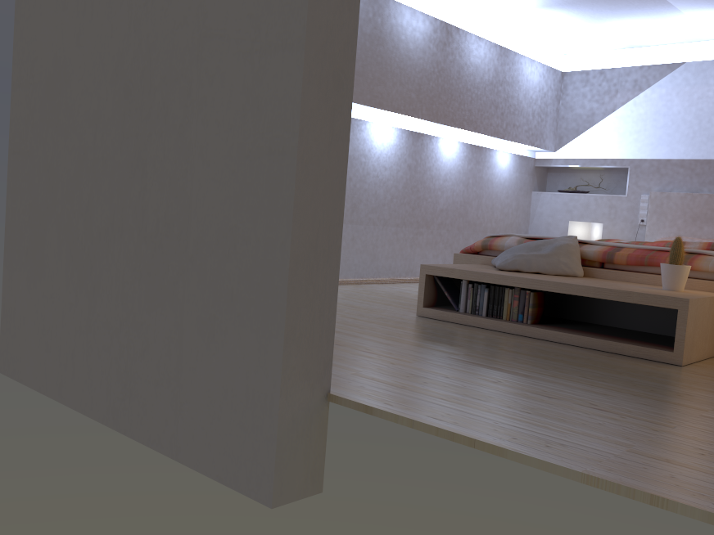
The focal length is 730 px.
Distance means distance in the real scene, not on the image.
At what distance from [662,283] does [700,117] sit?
12.1 ft

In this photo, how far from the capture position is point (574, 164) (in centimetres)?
749

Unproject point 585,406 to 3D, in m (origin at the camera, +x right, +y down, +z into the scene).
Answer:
(0.75, 0.45, 2.38)

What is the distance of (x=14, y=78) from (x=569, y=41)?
5.30 metres

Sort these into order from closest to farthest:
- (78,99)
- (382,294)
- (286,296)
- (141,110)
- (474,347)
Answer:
(286,296), (141,110), (78,99), (474,347), (382,294)

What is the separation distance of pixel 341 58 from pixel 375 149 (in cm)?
370

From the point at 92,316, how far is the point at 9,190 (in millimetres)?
968

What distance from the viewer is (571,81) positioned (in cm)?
751

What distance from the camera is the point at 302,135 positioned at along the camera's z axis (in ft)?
6.87

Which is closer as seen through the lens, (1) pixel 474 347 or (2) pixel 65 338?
(2) pixel 65 338

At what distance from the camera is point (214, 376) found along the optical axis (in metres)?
2.35

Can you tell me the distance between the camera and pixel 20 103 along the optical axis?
3.33m

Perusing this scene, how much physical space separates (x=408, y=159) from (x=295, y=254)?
13.8 feet

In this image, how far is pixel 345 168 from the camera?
2243 millimetres

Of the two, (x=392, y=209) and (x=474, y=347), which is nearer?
(x=474, y=347)

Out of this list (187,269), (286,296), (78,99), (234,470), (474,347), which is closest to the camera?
(286,296)

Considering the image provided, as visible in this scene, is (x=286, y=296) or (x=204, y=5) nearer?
(x=286, y=296)

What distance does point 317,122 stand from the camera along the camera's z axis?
2130mm

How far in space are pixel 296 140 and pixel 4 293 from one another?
2089 mm

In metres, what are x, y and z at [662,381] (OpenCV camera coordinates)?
(1.21, 0.45, 2.89)

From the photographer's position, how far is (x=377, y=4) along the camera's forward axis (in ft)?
17.6

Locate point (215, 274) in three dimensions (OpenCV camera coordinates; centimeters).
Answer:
(-46, 2, 234)

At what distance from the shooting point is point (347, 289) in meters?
5.44
